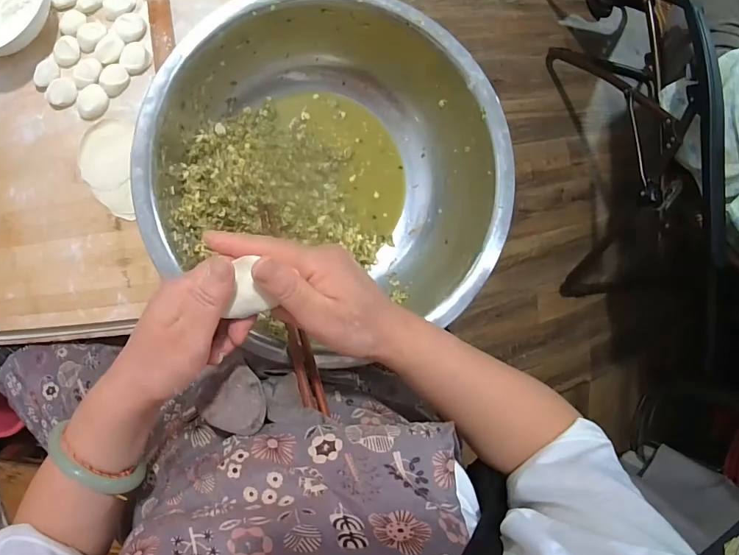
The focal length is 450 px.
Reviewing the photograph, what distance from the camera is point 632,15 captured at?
151.5 cm

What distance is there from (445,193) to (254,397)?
0.296 metres

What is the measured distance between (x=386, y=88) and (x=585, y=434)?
1.284 feet

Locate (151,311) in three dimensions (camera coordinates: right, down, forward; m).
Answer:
(-0.127, 0.023, 0.247)

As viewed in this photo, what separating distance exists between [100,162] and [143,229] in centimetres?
15.6

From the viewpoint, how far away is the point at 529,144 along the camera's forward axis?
1196mm

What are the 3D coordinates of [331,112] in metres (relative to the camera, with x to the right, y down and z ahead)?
(-0.040, -0.182, 0.478)

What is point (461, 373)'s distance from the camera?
0.304 meters

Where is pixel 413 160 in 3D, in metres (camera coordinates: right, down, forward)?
(0.052, -0.131, 0.501)

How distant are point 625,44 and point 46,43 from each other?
1.983 metres

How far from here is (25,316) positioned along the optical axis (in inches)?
15.84

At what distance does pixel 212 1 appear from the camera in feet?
1.415

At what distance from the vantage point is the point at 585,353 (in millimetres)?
1285

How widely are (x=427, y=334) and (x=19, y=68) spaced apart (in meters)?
0.528

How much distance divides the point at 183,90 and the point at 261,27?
0.322 ft

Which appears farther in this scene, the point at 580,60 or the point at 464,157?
the point at 580,60

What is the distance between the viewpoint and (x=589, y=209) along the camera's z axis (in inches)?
50.07

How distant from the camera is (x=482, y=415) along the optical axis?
1.018 feet

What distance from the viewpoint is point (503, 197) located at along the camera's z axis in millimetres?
419
